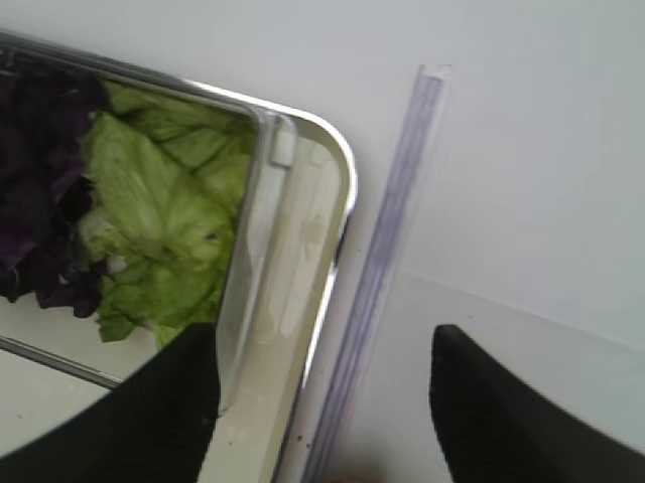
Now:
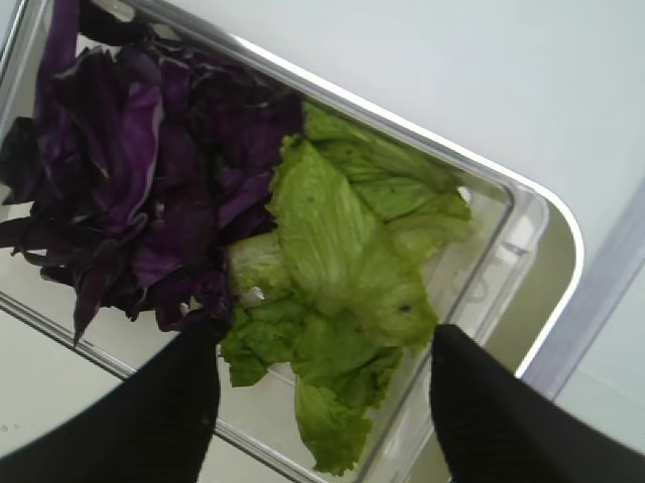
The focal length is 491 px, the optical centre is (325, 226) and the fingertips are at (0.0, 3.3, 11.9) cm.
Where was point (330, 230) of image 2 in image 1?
[139, 183]
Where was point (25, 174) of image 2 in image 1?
out of view
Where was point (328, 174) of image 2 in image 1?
[126, 137]
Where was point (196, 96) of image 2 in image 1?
[20, 96]
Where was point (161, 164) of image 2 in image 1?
[2, 159]
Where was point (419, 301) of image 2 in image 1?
[221, 228]
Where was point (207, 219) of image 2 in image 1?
[41, 198]
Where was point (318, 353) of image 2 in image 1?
[165, 296]
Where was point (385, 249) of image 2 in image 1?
[188, 190]
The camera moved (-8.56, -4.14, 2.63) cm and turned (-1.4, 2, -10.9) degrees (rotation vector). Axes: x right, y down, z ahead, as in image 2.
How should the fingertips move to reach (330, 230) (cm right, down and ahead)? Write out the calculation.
In image 1: (139, 183)
Lens distortion: small
Without the rotation = (139, 183) rotated by (1.4, -2, 10.9) degrees = (131, 134)
Shift in x = 131 - 330 = -199 px
Pixels from centre = 131 - 325 = -194 px
Depth = (focal length · move right - pixels from centre · move ahead) / shift = (491 · (-8.56) - (-194) · 2.63) / (-199) = (-4202.96 - (-510.22)) / (-199) = -3692.74 / (-199) = 18.6 cm
Right of the camera = (x - centre x) · depth / focal length = (330 - 325) · 18.6 / 491 = 0.2 cm
Down from the camera = (y - centre y) · depth / focal length = (230 - 226) · 18.6 / 491 = 0.2 cm
Offset = (right, down, depth) - fingertips = (0.2, 0.2, 18.6) - (0.0, 3.3, 11.9) = (0.2, -3.1, 6.7) cm
Would the fingertips close on that exact spot? no
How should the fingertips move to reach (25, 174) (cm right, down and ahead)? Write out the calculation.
In image 1: out of view, so can't triangulate
Estimated depth ≈ 20.4 cm
Right of the camera ≈ -12.3 cm
Down from the camera ≈ -2.1 cm
Offset = (right, down, depth) - fingertips = (-12.3, -2.1, 20.4) - (0.0, 3.3, 11.9) = (-12.3, -5.4, 8.5) cm
Would the fingertips close on that exact spot? no
